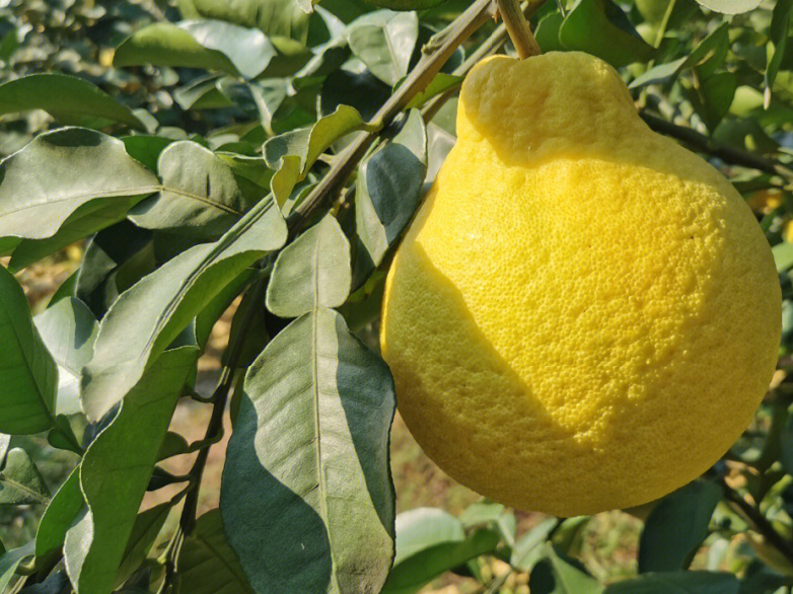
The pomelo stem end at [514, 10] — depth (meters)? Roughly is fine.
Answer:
roughly 0.38 meters
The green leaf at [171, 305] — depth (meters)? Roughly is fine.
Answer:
roughly 0.35 meters
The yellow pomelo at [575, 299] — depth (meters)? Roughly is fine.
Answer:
roughly 0.36 meters
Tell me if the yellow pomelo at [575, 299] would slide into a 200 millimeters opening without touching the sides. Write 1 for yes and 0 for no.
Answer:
1
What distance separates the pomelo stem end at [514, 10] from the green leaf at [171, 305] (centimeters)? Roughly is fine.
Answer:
roughly 12 centimeters
